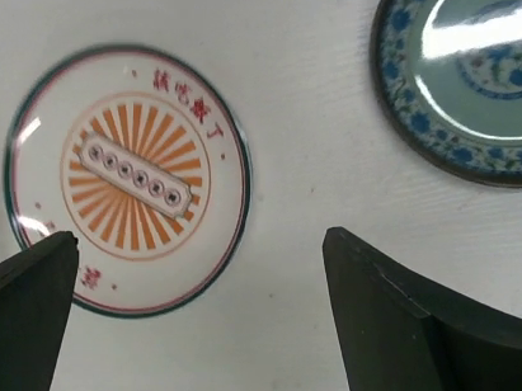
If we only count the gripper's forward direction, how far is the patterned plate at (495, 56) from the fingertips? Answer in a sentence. Projected onto the approach axis, the distance from the fingertips to the patterned plate at (495, 56) comes to 14.4 centimeters.
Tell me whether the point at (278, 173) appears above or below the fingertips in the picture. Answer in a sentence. In the picture, the point at (278, 173) is above the fingertips.
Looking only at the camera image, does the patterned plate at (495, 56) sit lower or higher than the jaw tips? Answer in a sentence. The patterned plate at (495, 56) is higher in the camera image.
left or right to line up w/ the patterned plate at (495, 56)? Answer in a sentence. With the gripper as reference, the patterned plate at (495, 56) sits to the right.
